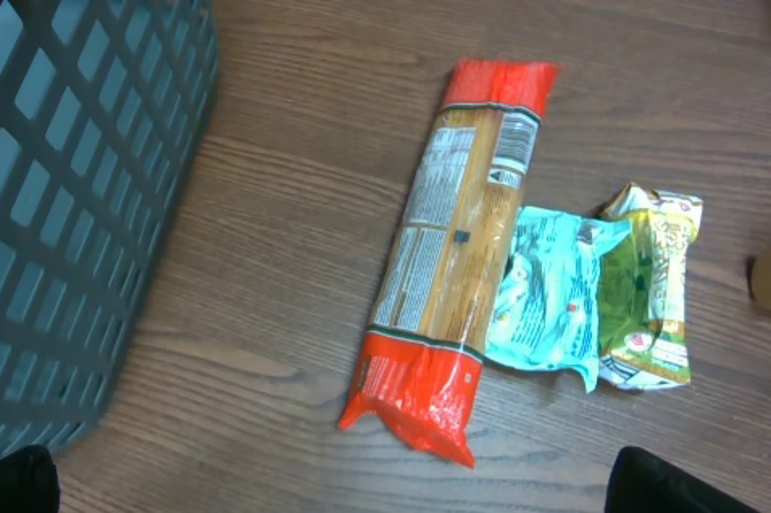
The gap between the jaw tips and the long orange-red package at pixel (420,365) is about 238 mm.
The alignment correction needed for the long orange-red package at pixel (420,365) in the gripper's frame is 60 mm right and 112 mm down.
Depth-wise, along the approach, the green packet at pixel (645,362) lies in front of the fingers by 193 mm.
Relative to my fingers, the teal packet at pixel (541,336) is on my right.
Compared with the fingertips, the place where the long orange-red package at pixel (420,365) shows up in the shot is higher.
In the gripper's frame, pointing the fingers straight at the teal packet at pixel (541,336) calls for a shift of 141 mm right and 102 mm down.
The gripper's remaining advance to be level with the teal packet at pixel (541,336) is 219 mm.
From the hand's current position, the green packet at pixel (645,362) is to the right.
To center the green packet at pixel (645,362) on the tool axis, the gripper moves 195 mm right and 104 mm down.
